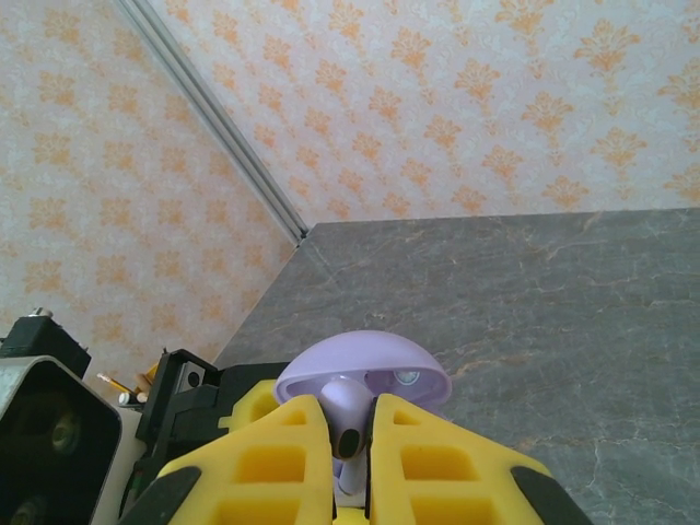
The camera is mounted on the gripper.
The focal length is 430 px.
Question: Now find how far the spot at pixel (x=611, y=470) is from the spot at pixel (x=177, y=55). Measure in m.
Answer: about 0.857 metres

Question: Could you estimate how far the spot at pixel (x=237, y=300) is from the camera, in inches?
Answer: about 34.9 inches

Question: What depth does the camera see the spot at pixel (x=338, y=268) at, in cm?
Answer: about 78.3 centimetres

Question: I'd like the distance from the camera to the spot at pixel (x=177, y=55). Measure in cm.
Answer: about 75.2 centimetres

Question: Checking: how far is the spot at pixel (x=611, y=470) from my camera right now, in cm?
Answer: about 36.8 centimetres

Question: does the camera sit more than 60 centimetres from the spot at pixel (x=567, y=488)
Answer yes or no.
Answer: no

